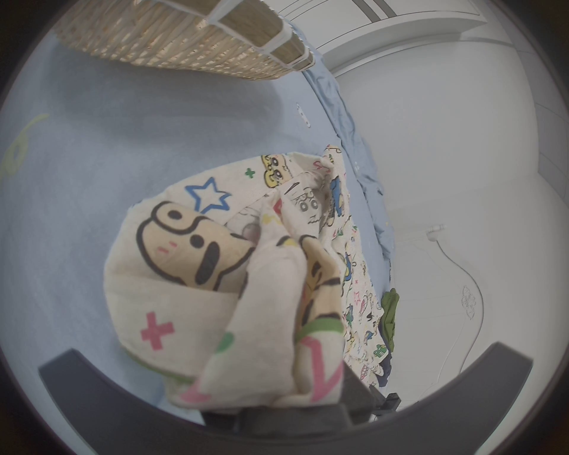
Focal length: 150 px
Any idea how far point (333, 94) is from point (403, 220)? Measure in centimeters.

142.7cm.

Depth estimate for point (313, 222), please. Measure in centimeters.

15.0cm.

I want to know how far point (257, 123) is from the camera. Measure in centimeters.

12.8cm.

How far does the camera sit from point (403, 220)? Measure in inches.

52.1in.

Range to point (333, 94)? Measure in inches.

17.1in.

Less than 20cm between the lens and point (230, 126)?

Yep.

